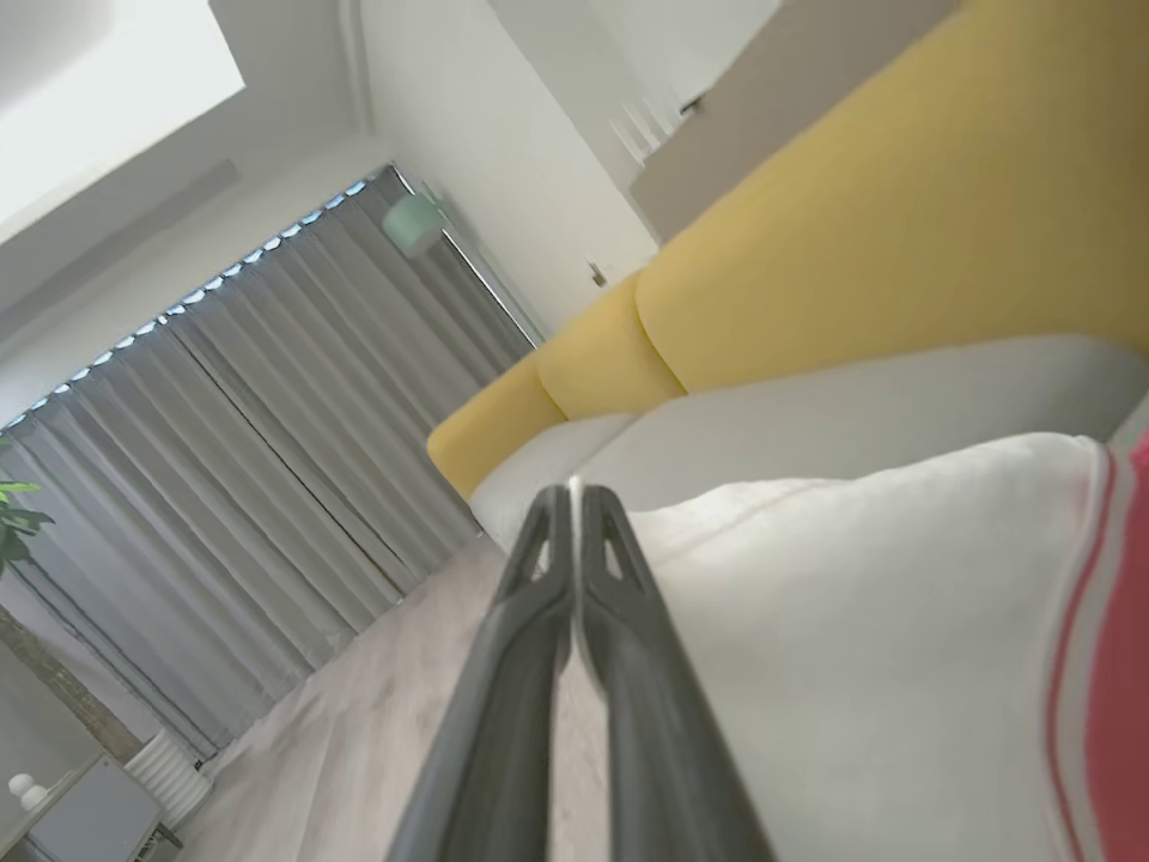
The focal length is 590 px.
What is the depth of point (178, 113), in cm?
240.0
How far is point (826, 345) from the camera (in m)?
1.010
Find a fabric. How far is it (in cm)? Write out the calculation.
Position in the image: (245, 495)
Endpoints: (69, 626), (485, 291)
Apparent size = √((485 − 69)² + (626 − 291)²) = 534 px
Physical size ≈ 291.4 cm
Depth = focal length × physical size ÷ apparent size = 590 × 291.4 ÷ 534 = 322.0 cm
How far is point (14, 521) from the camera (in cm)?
234.2
